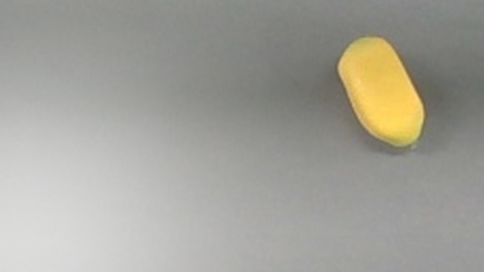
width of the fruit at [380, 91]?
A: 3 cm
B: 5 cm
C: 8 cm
B

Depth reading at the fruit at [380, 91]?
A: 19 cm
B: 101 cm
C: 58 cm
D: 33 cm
C

